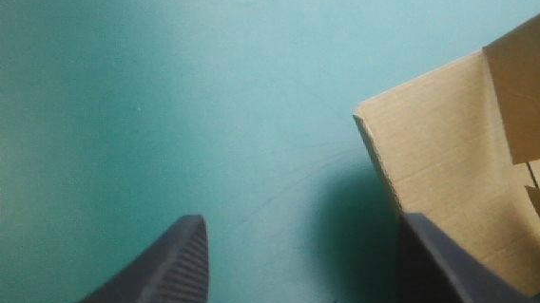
Query: How far should the hand move laterally to line up with the teal-green cover at pixel column 190, row 61? Roughly is fine.
Result: 94 millimetres to the left
Query: Depth reading at the teal-green cover at pixel column 190, row 61? Roughly is fine.
Result: ~410 millimetres
